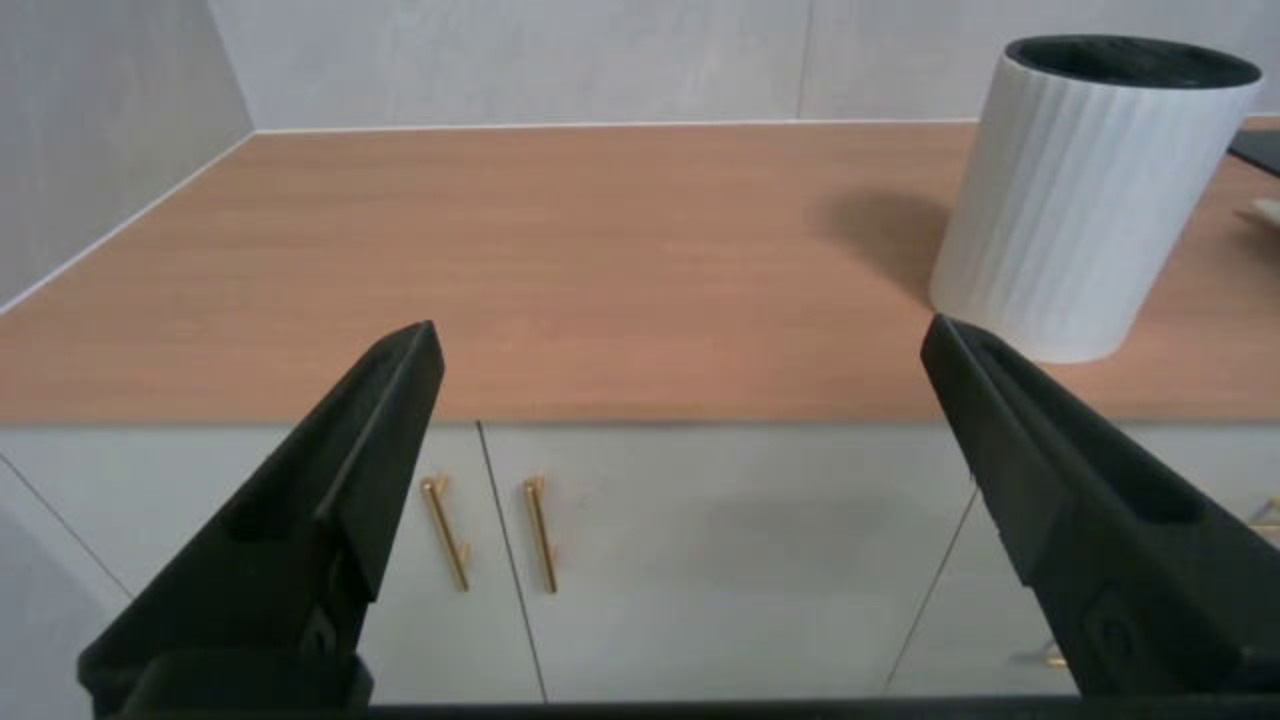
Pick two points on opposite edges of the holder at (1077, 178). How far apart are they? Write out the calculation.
Actual span: about 14.5 cm
Endpoints: (979, 128), (1180, 231)
Apparent span = sqrt((1180 - 979)^2 + (231 - 128)^2) = 226 px
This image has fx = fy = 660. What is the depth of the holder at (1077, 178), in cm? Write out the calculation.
Distance = focal length * actual span / apparent span = 660 * 14.5 / 226 = 42.3 cm
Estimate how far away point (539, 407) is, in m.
0.463
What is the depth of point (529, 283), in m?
0.595
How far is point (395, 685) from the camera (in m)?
0.812
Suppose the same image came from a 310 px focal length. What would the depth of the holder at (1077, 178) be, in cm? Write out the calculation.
Distance = focal length * actual span / apparent span = 310 * 14.5 / 226 = 19.9 cm
